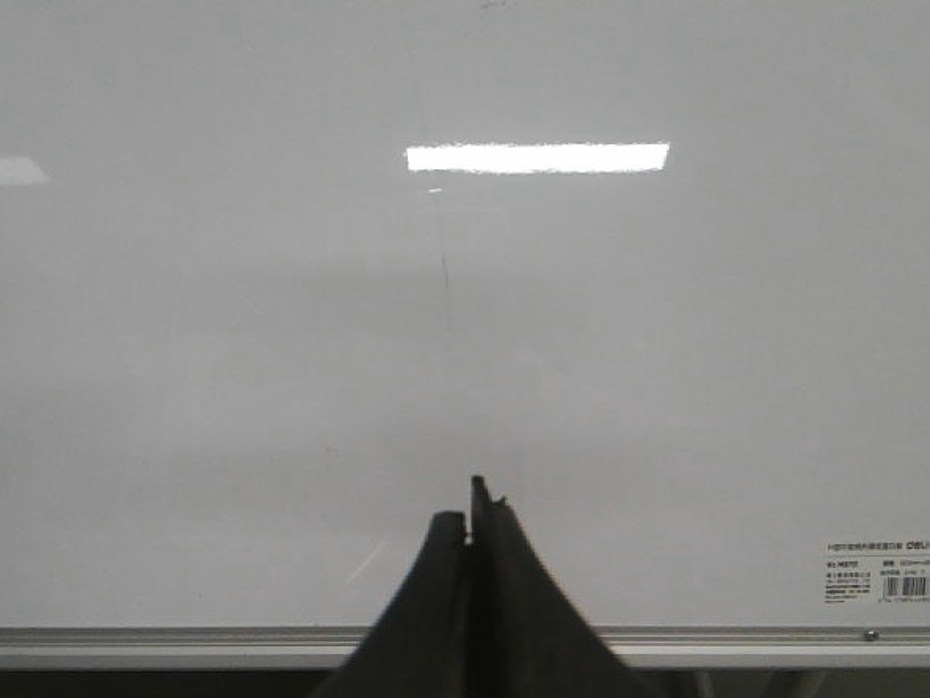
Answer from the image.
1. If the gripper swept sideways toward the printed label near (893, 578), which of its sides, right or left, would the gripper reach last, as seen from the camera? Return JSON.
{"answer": "right"}
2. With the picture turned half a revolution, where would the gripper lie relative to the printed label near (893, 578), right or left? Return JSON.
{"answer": "right"}
